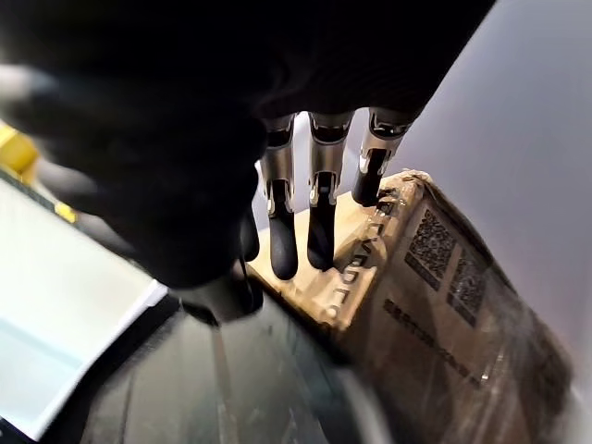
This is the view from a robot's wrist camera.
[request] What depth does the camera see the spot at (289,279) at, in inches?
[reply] 5.9 in or so.
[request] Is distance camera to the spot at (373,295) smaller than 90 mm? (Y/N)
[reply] N
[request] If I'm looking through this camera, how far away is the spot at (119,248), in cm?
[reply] It's roughly 6.9 cm from the lens.
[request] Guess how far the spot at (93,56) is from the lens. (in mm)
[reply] The spot at (93,56) sits about 40 mm away.
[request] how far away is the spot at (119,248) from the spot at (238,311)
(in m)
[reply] Best guess: 0.043 m.
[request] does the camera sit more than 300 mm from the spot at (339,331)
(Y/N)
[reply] N
